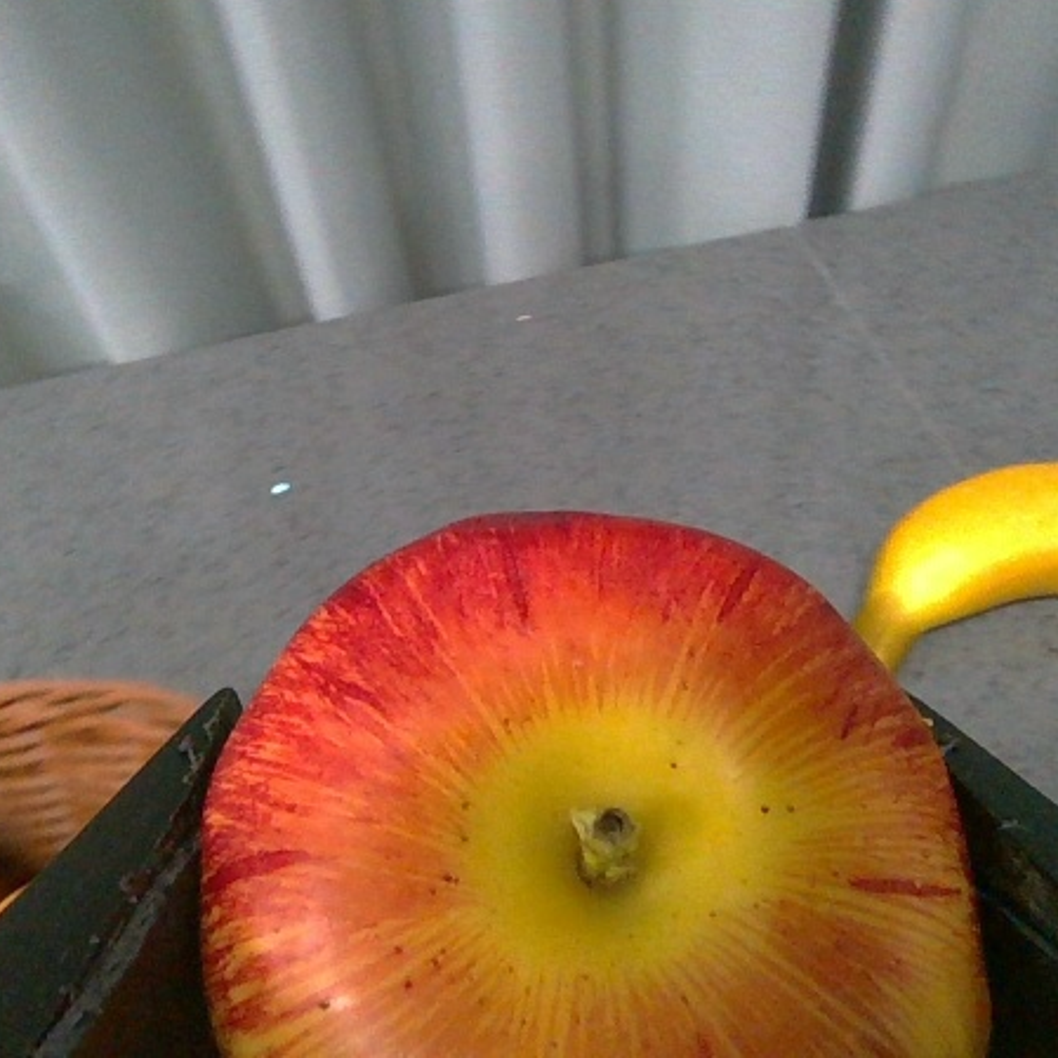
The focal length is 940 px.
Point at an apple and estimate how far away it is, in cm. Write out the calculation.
Pixel: (578, 785)
Edge pixels: (210, 785), (948, 785)
Apparent size = 948 - 210 = 738 px
Physical size ~ 6.0 cm
Depth = focal length * physical size / apparent size = 940 * 6.0 / 738 = 7.6 cm
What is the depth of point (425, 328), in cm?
43.6
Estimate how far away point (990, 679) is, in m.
0.281
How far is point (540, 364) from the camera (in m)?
0.408
